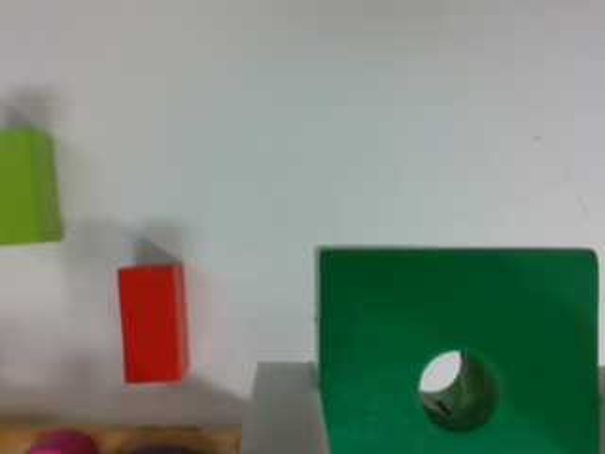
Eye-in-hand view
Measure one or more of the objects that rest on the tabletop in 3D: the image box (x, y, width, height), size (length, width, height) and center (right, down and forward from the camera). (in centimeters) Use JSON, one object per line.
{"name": "red rectangular block", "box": [117, 263, 72, 121], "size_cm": [6.0, 3.1, 2.8], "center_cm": [-7.7, 5.0, 31.3]}

